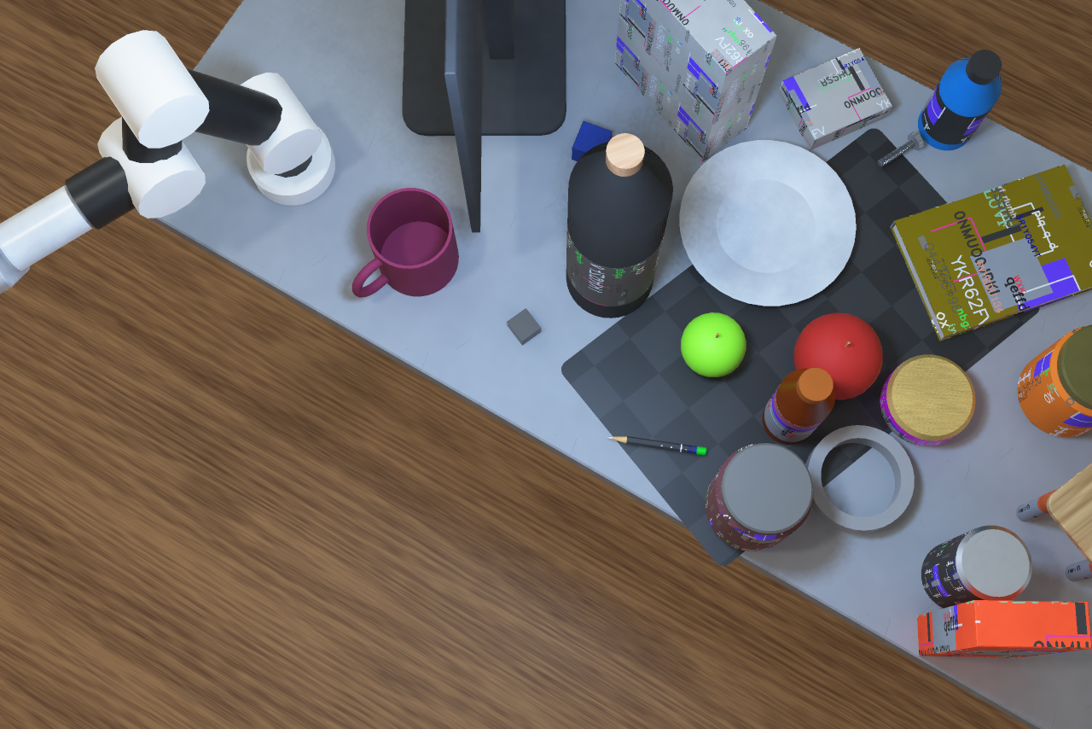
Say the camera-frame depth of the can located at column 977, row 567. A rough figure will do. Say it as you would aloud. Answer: one hundred sixteen centimetres
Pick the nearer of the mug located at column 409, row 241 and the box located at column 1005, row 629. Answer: the box
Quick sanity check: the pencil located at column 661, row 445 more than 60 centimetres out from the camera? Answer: yes
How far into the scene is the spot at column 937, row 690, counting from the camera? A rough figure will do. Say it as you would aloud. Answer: two hundred thirteen centimetres
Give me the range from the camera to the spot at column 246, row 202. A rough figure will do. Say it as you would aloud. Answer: one hundred thirty-eight centimetres
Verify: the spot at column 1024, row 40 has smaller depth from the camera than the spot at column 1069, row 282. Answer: no
